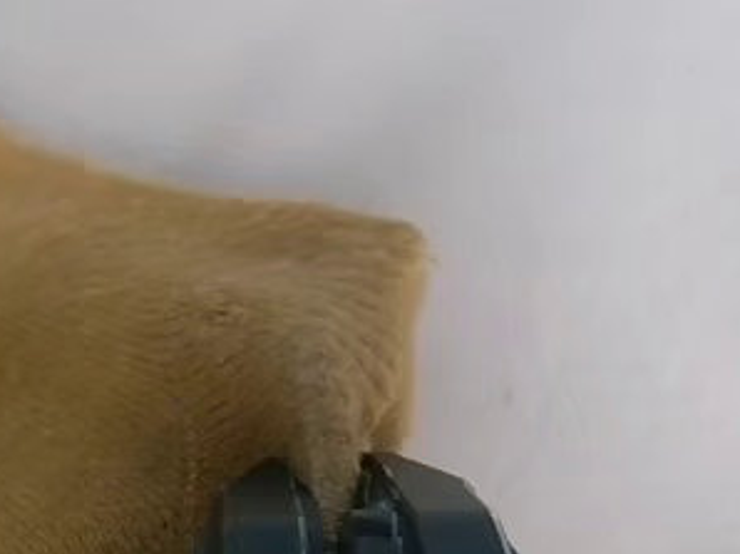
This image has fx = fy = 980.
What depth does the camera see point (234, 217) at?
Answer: 13.3 cm.
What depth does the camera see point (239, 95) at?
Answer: 19.9 cm.
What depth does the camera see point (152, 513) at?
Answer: 9.8 cm.
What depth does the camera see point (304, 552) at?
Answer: 7.1 cm.
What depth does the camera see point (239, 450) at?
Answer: 9.6 cm.
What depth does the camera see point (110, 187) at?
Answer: 14.4 cm.
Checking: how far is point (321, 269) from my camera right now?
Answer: 11.9 cm.
